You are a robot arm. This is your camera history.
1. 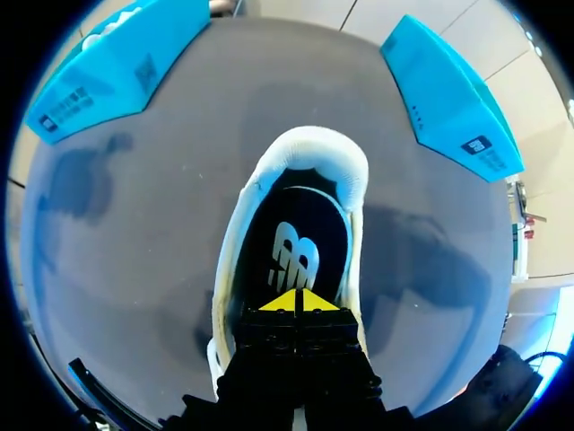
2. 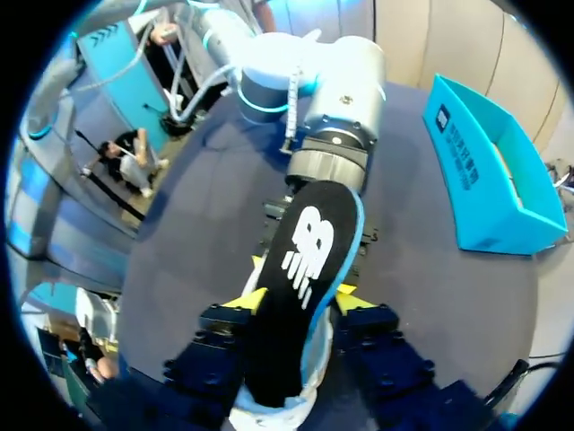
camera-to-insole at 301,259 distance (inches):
4.4
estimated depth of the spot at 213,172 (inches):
14.0
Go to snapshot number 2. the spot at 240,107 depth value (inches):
10.8
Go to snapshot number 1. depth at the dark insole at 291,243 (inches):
4.0
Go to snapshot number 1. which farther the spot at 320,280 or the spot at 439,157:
spot at 439,157
